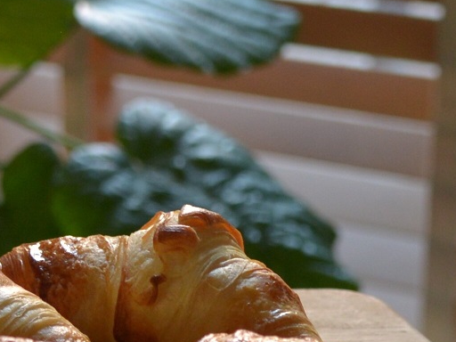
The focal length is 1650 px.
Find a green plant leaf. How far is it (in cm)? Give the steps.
Location: (194, 180)
Edges: (74, 150), (354, 282)
Span in pixels = √((354 - 74)² + (282 - 150)²) = 310 px
Physical span ≈ 13.7 cm
Depth = focal length × physical span / span in pixels = 1650 × 13.7 / 310 = 72.9 cm
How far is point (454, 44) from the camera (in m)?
0.889
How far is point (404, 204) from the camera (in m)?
0.981
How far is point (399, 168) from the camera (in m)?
0.958
